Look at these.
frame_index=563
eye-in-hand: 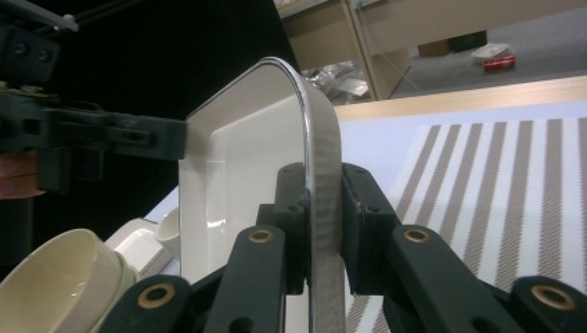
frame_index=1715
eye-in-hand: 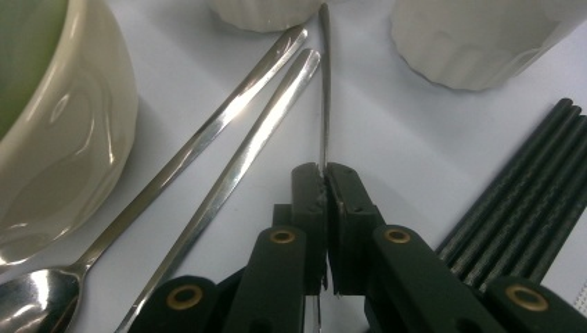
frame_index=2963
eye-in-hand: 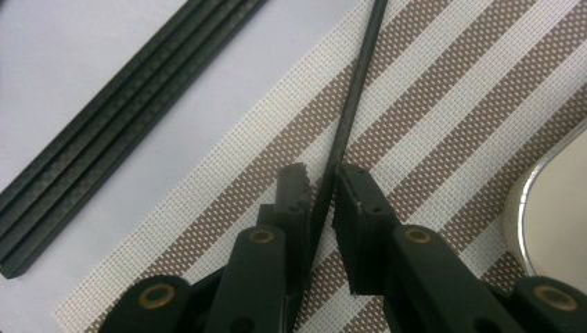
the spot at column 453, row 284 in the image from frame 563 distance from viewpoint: 2 in
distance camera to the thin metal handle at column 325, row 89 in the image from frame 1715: 5 in
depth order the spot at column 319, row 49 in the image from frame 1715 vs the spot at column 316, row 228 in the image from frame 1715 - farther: the spot at column 319, row 49 in the image from frame 1715
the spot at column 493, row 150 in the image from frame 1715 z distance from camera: 5 in
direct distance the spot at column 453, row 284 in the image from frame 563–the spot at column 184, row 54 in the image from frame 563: 54 in
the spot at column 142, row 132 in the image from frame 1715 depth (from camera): 5 in
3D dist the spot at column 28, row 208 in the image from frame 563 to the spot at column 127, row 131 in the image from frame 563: 4 in
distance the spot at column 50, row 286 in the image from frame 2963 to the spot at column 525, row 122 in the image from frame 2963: 8 in
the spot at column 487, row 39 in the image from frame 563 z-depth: 77 in
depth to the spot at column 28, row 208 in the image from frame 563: 8 in
